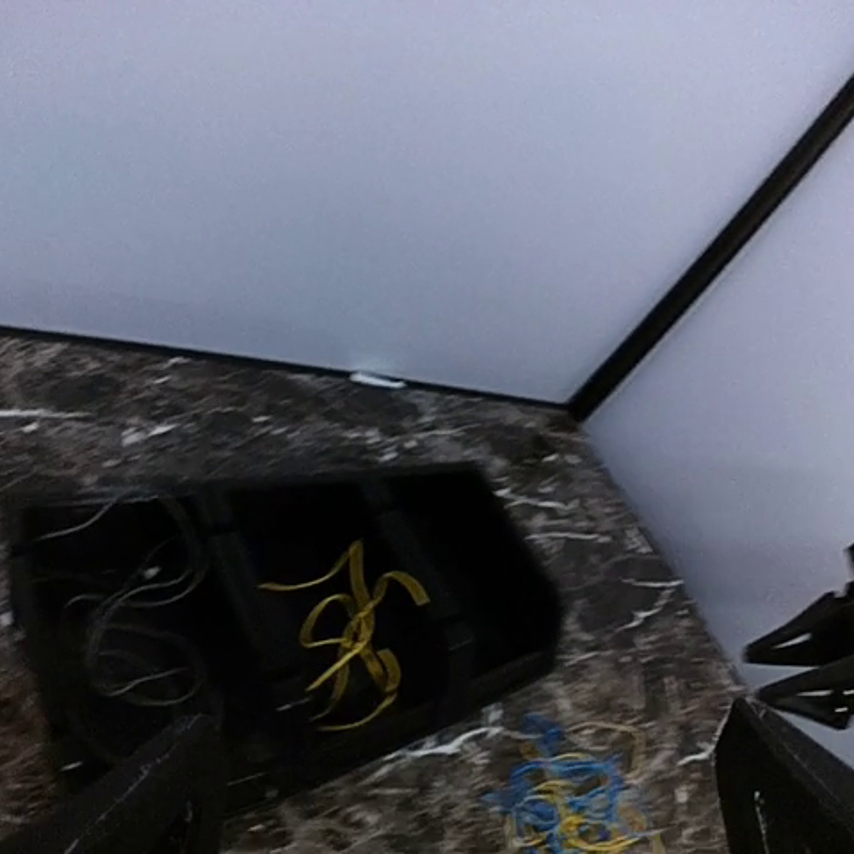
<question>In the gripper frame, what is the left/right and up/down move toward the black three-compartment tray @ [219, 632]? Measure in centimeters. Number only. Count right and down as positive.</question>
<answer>-13, 14</answer>
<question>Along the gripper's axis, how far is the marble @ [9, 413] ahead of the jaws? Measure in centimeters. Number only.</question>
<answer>27</answer>
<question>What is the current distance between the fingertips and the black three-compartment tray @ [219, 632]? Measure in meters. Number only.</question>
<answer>0.26</answer>
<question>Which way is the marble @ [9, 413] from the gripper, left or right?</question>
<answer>left</answer>
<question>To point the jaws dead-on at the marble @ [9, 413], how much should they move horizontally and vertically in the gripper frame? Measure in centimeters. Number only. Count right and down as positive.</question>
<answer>-33, 5</answer>
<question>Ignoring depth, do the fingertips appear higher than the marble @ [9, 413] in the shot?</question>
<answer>no</answer>
